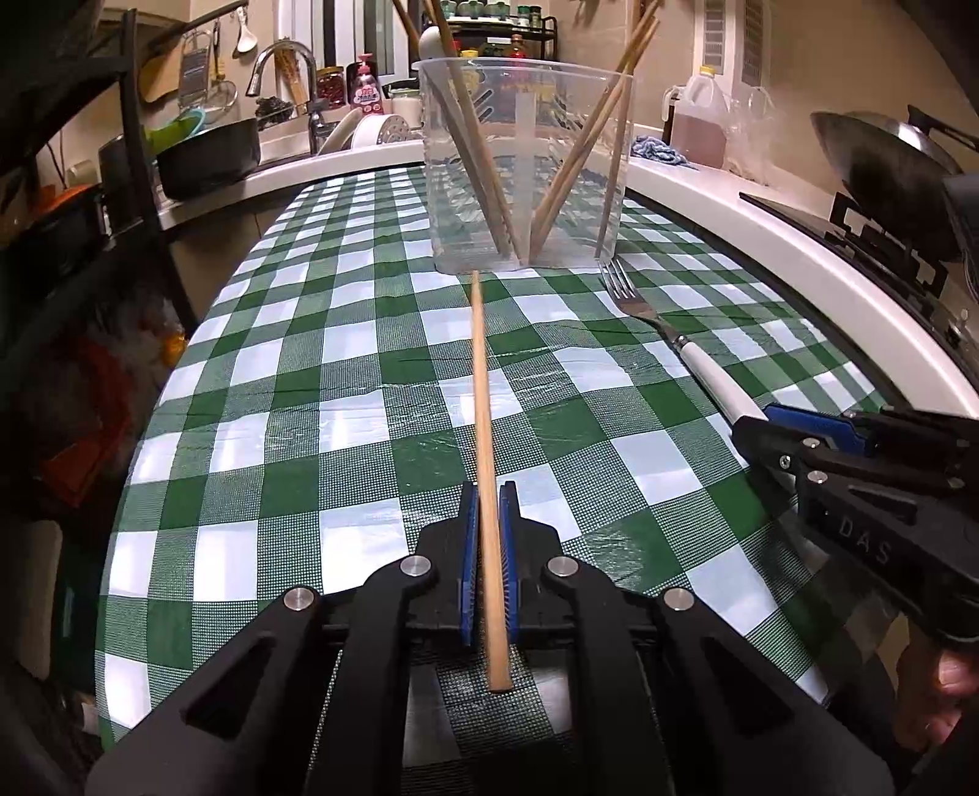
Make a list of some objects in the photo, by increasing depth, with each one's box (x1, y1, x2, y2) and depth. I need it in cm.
1. clear plastic container: [418, 58, 632, 274], 18.7 cm
2. blue cloth: [631, 135, 694, 168], 49.3 cm
3. plastic jug: [670, 66, 728, 168], 56.8 cm
4. pink soap bottle: [351, 53, 384, 115], 79.3 cm

